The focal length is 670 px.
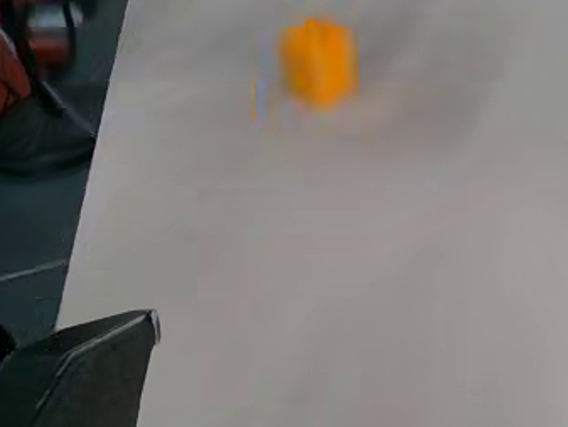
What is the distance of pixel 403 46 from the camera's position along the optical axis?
17.79 inches

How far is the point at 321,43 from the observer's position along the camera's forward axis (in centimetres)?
38.8

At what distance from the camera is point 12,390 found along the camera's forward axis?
7.0cm

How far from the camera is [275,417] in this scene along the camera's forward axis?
0.797 ft

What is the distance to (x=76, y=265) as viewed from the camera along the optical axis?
334 millimetres

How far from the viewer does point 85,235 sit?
0.35 m

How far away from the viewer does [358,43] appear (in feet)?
1.52

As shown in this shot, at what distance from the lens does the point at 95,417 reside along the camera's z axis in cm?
7.9
